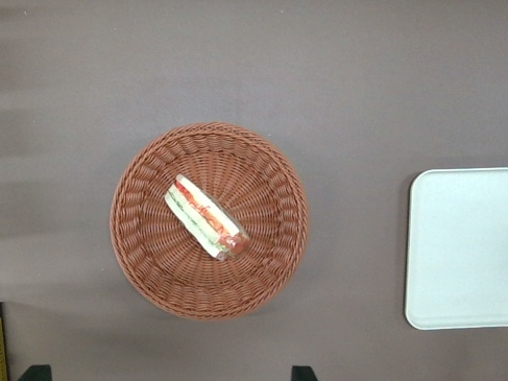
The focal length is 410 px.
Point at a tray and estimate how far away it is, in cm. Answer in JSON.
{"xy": [472, 218], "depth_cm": 63.3}
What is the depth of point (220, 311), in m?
0.591
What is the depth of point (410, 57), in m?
0.597
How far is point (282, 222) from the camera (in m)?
0.598
